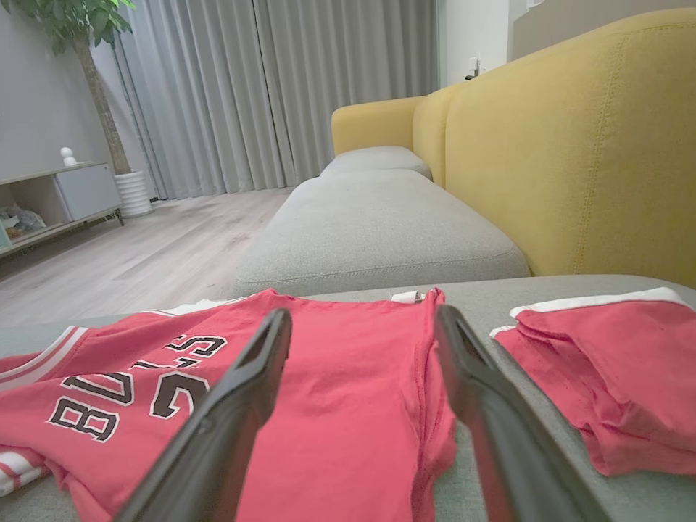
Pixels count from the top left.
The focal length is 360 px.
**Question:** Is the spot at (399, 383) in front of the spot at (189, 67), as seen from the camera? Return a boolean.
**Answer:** true

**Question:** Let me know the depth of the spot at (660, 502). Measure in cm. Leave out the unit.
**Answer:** 16.4

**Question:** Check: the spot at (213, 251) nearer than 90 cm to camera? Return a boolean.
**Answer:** false

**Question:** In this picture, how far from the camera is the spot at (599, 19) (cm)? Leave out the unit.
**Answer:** 93.7

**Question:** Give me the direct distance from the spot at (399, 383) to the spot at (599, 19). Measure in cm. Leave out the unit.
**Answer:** 118.0

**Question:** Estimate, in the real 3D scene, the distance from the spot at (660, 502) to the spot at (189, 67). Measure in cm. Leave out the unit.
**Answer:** 413.8

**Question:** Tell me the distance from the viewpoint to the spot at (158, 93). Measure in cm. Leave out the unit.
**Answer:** 354.6

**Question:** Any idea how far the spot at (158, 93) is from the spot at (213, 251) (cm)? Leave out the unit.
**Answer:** 245.6

